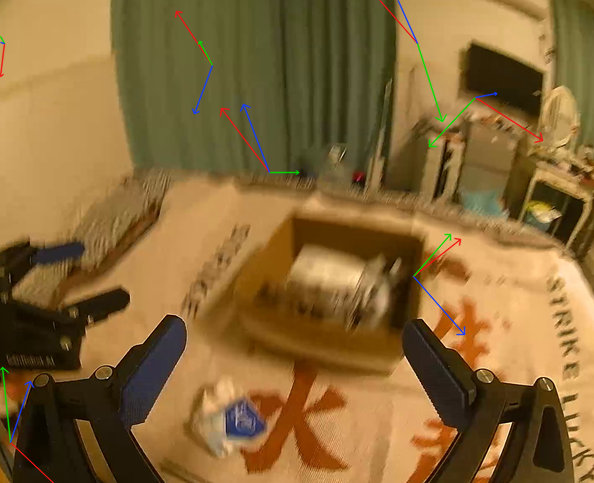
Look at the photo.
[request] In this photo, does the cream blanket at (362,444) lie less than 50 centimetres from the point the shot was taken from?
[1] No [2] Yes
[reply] 2
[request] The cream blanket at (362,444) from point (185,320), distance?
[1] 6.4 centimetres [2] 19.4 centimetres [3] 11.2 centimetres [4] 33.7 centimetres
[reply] 4
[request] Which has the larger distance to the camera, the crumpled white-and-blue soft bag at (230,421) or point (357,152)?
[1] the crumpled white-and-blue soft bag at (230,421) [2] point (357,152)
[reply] 2
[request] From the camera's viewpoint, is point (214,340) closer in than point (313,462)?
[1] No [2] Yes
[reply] 1
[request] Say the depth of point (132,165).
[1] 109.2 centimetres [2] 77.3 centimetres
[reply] 2
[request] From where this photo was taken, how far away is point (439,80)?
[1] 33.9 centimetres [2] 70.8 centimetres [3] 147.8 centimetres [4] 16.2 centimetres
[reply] 3
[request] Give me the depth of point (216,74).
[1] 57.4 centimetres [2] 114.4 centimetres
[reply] 2
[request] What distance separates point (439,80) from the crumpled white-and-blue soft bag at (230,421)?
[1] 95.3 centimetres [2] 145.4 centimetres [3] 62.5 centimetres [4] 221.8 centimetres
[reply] 4
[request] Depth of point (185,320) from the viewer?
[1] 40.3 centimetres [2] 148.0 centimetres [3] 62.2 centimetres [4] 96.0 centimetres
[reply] 1
